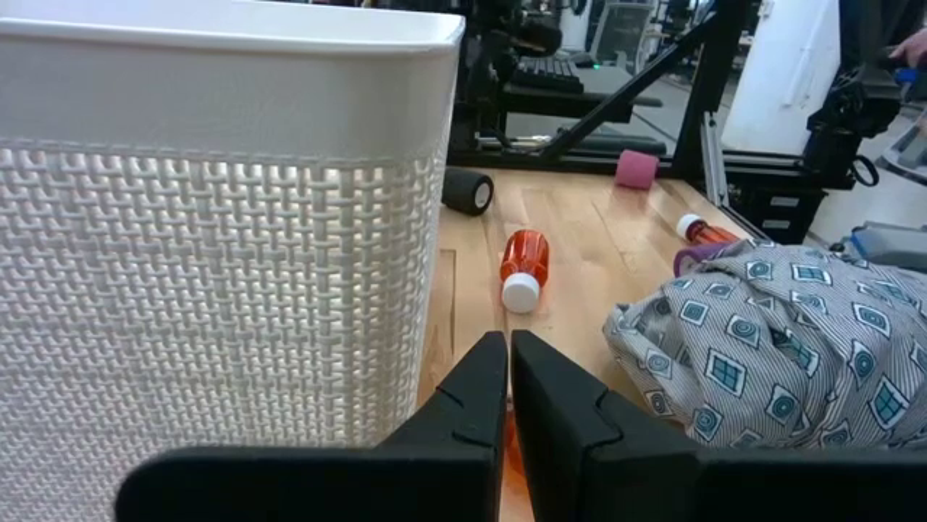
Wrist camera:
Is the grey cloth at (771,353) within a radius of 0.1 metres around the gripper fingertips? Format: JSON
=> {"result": false}
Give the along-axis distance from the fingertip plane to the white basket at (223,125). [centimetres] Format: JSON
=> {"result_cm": 1.0}
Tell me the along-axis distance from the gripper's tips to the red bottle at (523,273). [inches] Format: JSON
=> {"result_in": 10.5}
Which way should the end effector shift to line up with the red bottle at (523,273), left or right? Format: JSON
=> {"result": "right"}
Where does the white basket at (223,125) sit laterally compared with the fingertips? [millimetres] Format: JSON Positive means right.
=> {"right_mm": -64}
